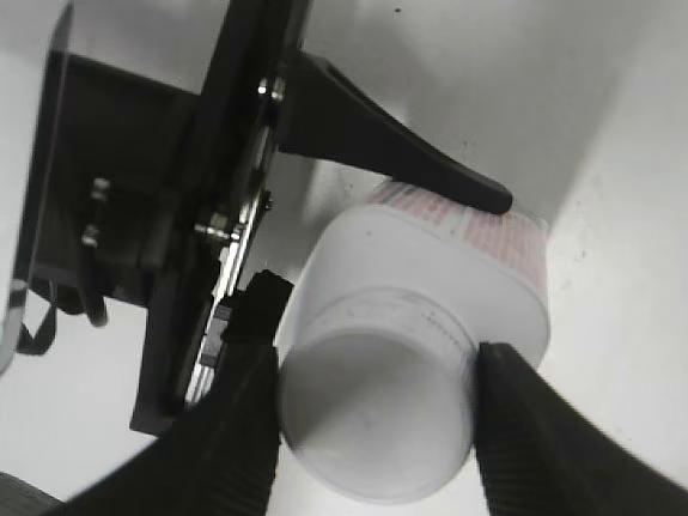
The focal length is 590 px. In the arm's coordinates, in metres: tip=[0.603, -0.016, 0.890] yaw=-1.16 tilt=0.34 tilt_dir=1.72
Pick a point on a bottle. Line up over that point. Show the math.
Bottle: pixel (479, 269)
Going straight down, the gripper lands at: (380, 388)
Error right in the picture ≈ 0.017 m
Error up in the picture ≈ 0.023 m
Picture right, in the arm's axes = (cos(yaw), sin(yaw)) = (cos(-1.16), sin(-1.16)) = (0.399, -0.917)
Picture up, in the arm's axes = (-sin(yaw), cos(yaw)) = (0.917, 0.399)
Move = error right * picture right + error up * picture up = 0.017 * (0.399, -0.917) + 0.023 * (0.917, 0.399) = (0.028, -0.006) m
Goal = tip + move = (0.603, -0.016) + (0.028, -0.006) = (0.631, -0.022) m
Distance to move = sqrt(0.028^2 + (-0.006)^2) = 0.029 m
Lined up to begin with (within 0.02 m)? 0.029 >= 0.02, so no
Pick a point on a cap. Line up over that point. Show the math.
Cap: pixel (372, 417)
Going straight down, the gripper lands at: (380, 388)
Error right in the picture ≈ 0.004 m
Error up in the picture ≈ 0.006 m (measured parallel to the ground, though from here the point appears below the landing spot)
Picture right, in the arm's axes = (cos(yaw), sin(yaw)) = (cos(-1.16), sin(-1.16)) = (0.399, -0.917)
Picture up, in the arm's axes = (-sin(yaw), cos(yaw)) = (0.917, 0.399)
Move = error right * picture right + error up * picture up = 0.004 * (0.399, -0.917) + 0.006 * (0.917, 0.399) = (0.007, -0.001) m
Goal = tip + move = (0.603, -0.016) + (0.007, -0.001) = (0.610, -0.017) m
Distance to move = sqrt(0.007^2 + (-0.001)^2) = 0.007 m
Lined up to begin with (within 0.02 m)? 0.007 < 0.02, so yes
